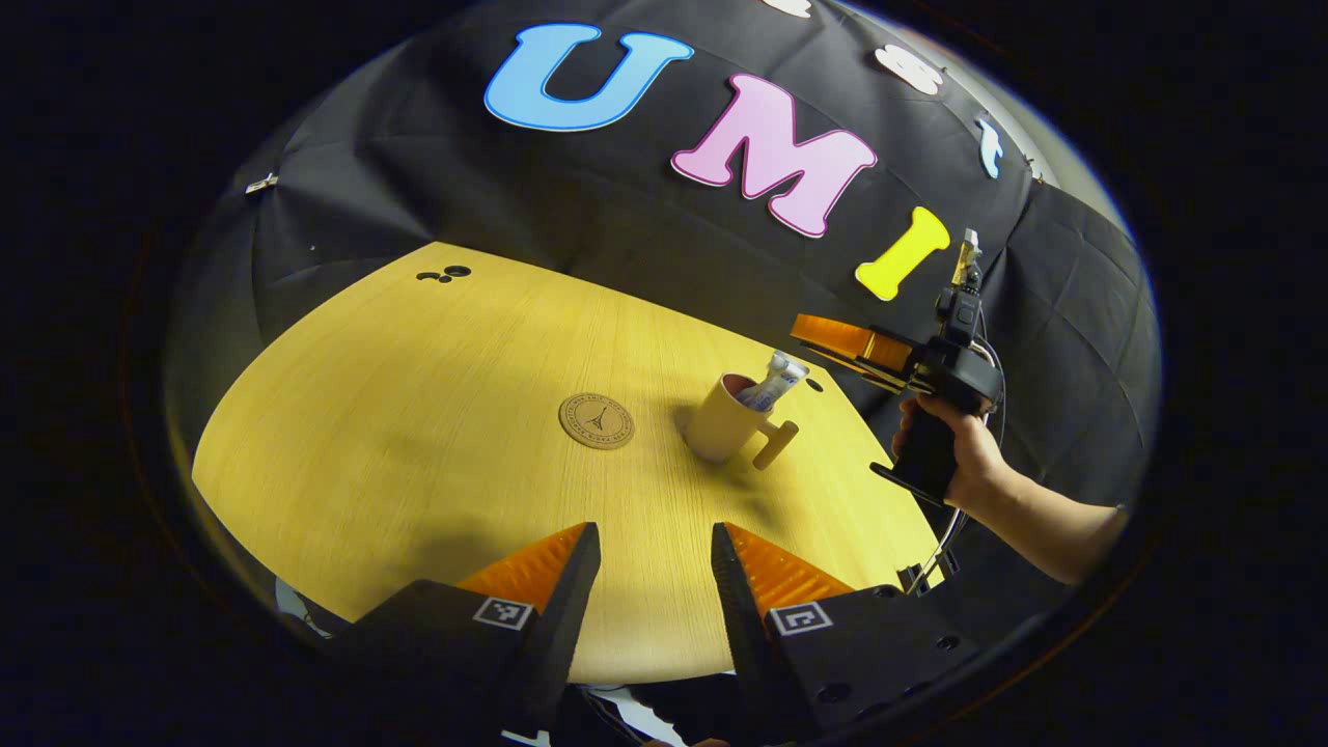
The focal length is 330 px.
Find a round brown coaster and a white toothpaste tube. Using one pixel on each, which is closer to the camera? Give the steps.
Round brown coaster: pixel (592, 416), depth: about 37.4 cm
White toothpaste tube: pixel (785, 371), depth: about 33.6 cm
Compare the depths: 33.6 < 37.4
Closer: white toothpaste tube
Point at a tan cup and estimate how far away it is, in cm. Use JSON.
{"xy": [726, 423], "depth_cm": 37.4}
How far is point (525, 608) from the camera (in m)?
0.066
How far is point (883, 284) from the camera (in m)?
0.652
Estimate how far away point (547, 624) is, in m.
0.065
